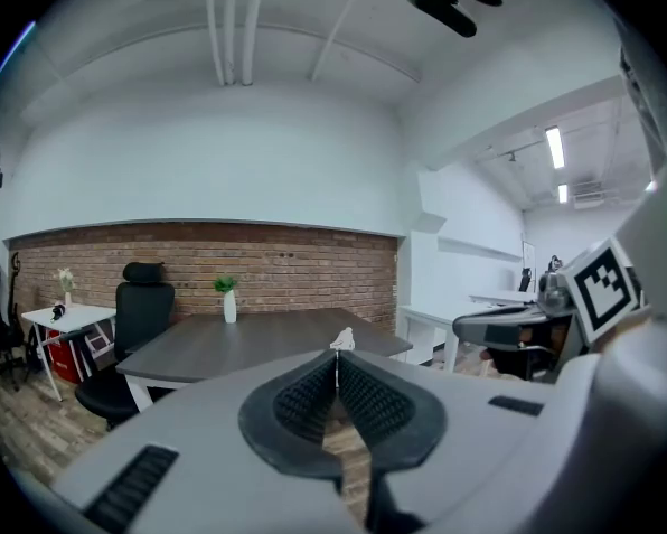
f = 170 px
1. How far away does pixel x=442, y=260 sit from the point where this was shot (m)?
1.932 m
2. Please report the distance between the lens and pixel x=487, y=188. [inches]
99.5 in
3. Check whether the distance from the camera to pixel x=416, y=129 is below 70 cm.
no
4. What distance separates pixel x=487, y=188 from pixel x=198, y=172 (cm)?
449.1 cm
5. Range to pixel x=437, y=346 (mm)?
1950 mm
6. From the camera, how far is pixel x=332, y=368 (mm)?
99 mm
